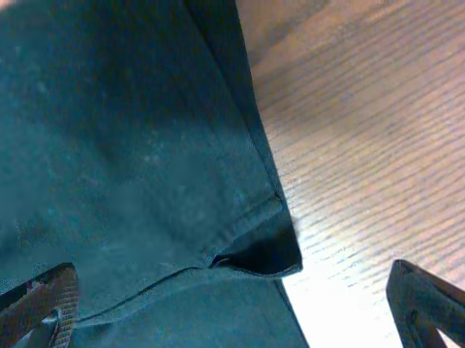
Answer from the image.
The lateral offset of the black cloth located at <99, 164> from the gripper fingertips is 6.6 cm left.
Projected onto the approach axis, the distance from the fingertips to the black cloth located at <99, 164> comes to 7.2 cm.
